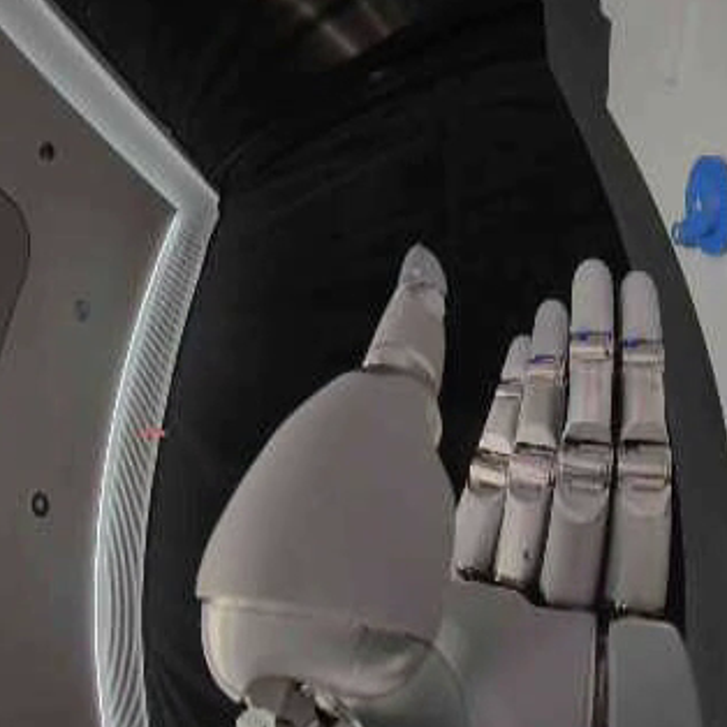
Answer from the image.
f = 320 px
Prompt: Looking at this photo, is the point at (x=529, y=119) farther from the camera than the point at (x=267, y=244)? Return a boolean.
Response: False

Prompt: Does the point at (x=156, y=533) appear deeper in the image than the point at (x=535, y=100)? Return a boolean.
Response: True

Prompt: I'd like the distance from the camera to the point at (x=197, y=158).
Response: 1.294 m

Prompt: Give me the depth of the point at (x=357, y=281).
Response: 0.781 m

